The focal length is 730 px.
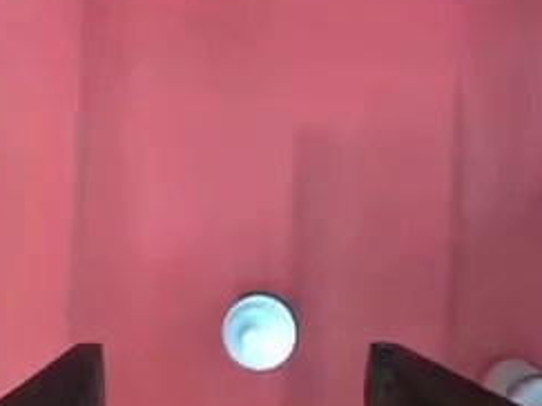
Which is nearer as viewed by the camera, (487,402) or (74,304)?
(487,402)

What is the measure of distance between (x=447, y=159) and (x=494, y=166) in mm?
13

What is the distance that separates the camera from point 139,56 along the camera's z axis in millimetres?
214

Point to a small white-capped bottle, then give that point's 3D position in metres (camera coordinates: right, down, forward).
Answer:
[257, 333], at (-0.004, 0.035, 0.195)

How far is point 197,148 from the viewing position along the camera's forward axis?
0.212 metres

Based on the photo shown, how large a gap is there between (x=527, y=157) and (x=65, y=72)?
0.133 metres

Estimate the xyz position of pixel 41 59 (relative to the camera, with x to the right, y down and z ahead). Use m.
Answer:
(-0.069, -0.043, 0.215)

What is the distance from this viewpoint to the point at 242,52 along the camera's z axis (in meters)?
0.214

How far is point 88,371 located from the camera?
92 mm

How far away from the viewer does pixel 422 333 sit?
0.206m

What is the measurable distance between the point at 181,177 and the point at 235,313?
4.3cm

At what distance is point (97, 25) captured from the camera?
0.215 m

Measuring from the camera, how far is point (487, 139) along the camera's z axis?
0.687 feet

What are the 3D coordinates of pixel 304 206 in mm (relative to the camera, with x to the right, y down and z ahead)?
(9, 1, 210)

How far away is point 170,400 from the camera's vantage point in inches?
8.14

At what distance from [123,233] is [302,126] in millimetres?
60

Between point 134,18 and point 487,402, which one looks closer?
point 487,402

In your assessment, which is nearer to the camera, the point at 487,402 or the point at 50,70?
the point at 487,402
